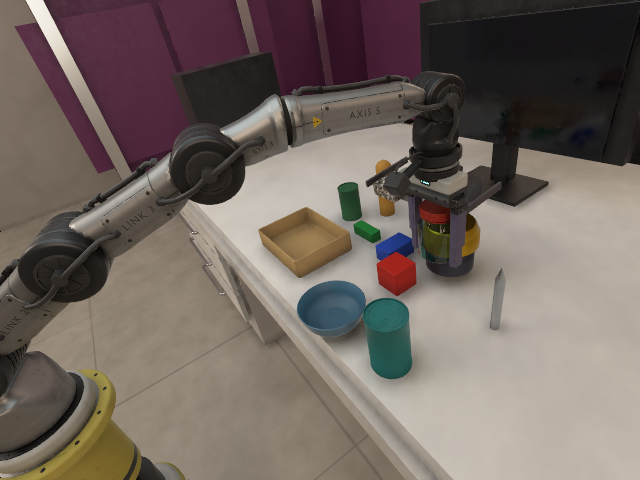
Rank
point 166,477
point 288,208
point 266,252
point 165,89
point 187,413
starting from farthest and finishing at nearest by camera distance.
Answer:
1. point 165,89
2. point 187,413
3. point 288,208
4. point 266,252
5. point 166,477

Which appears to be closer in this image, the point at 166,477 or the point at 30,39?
the point at 166,477

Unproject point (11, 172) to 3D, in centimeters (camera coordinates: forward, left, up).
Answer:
(350.7, 308.9, 67.6)

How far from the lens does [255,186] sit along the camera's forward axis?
140.9 centimetres

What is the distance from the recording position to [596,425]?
48.1 cm

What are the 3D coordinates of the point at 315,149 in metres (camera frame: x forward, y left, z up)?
(1.647, 0.021, 0.426)

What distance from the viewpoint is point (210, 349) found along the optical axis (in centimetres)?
174.0

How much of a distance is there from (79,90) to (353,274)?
263.8cm

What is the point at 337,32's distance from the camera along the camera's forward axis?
11.083 feet

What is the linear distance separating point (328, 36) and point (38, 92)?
285.5 cm

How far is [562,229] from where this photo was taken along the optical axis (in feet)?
2.745

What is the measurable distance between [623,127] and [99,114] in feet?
9.767

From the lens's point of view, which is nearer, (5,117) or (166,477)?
(166,477)

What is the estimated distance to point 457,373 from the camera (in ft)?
1.908

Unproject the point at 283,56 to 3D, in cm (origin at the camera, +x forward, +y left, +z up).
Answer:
(318.4, 33.2, 166.8)

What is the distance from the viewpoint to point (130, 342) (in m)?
1.889

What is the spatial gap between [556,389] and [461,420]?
155 mm

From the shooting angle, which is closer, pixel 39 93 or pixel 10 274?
pixel 10 274

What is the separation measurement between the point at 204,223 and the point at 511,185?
1.049m

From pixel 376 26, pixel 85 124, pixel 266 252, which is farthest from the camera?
pixel 376 26

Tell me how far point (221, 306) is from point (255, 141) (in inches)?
69.41

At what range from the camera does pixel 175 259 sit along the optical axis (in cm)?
251.9

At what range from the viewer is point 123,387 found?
1643 mm
